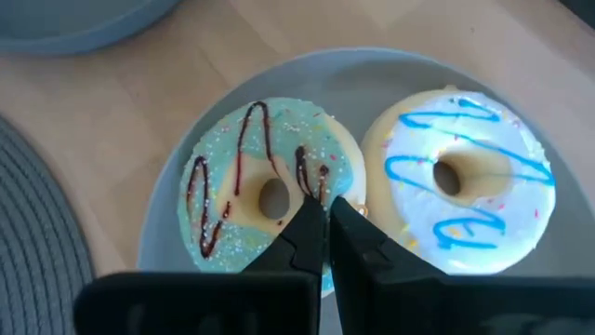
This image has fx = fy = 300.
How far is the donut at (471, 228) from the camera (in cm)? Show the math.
Physical span ≈ 7.9 cm
Opposite edges: (373, 125), (542, 232)
Span in the image = √((542 - 373)² + (232 - 125)²) = 200 px
Distance = focal length · physical span / span in the image = 300 · 7.9 / 200 = 11.8 cm
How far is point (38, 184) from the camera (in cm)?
15.0
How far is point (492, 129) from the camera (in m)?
0.130
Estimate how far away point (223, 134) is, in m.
0.124
